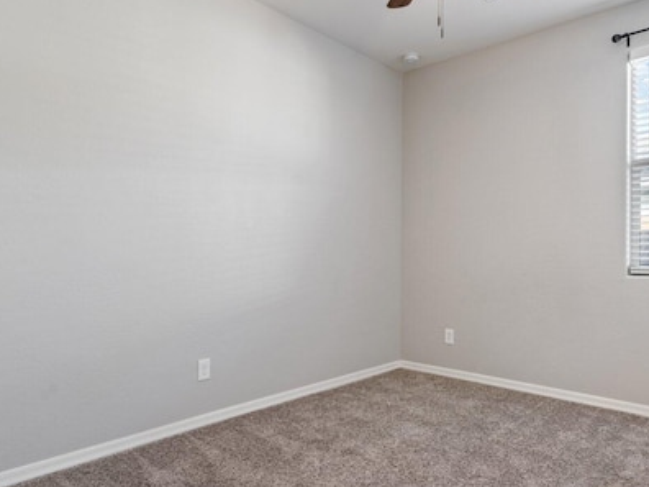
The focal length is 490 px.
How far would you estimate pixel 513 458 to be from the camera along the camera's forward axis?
2.30 m

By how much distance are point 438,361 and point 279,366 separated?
4.66ft

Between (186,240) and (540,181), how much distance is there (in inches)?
94.9

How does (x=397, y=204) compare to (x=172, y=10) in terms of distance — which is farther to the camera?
(x=397, y=204)

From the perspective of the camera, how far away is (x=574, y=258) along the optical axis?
3193mm

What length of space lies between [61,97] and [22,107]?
176 millimetres

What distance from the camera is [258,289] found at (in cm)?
315

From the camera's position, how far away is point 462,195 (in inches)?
149

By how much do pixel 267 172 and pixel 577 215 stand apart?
2.10 metres

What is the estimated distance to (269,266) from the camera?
127 inches

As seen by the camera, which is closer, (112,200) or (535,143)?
(112,200)

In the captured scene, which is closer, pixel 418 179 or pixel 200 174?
pixel 200 174

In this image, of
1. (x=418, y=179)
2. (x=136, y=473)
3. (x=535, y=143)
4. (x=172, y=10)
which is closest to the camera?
(x=136, y=473)

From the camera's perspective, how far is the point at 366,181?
3928 mm

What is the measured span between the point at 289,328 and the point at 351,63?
2.09 meters

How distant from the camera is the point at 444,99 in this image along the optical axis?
12.9ft

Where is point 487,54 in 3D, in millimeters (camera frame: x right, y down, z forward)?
(1249, -1434, 3652)

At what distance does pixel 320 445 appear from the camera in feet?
8.28

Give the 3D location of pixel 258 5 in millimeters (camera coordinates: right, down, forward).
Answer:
(-417, -1525, 3185)

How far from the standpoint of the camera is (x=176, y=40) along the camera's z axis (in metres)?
2.78

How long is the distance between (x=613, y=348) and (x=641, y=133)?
1376 millimetres

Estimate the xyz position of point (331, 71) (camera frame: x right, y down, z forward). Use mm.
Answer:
(65, -1286, 3665)

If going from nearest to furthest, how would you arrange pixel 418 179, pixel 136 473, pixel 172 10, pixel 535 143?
1. pixel 136 473
2. pixel 172 10
3. pixel 535 143
4. pixel 418 179
